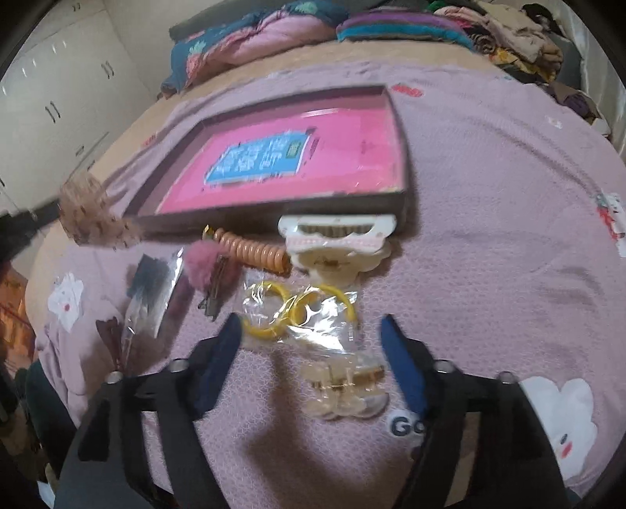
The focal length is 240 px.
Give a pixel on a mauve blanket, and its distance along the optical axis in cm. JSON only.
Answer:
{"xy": [489, 235], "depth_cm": 13.9}

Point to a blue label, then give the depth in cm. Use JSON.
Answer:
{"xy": [262, 157], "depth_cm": 25.7}

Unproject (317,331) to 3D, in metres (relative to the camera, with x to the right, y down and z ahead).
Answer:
(0.004, 0.044, 0.138)

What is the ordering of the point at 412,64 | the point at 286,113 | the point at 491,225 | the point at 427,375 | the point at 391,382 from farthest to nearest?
the point at 412,64 > the point at 286,113 > the point at 491,225 > the point at 391,382 > the point at 427,375

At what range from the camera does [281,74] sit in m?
0.462

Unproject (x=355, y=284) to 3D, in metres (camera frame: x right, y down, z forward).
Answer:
(0.028, 0.017, 0.151)

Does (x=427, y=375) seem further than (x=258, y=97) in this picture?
No

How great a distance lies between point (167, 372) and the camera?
0.063m

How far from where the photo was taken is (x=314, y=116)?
0.970 feet

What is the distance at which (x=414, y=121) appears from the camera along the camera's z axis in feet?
0.766

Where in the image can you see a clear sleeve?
[151, 298]

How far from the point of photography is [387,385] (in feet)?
0.379

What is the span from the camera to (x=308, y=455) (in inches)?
4.03

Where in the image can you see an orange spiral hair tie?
[250,251]

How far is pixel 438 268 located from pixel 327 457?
13.4cm

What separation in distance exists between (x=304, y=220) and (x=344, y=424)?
0.129 metres

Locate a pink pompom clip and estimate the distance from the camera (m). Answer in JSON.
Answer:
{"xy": [204, 262], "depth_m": 0.151}

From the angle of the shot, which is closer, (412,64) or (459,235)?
(459,235)

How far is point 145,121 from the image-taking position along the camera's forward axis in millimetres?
860

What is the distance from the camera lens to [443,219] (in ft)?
0.515

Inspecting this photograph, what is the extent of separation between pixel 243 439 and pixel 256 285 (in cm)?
10.7

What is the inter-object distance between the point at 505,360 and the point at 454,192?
0.134 m
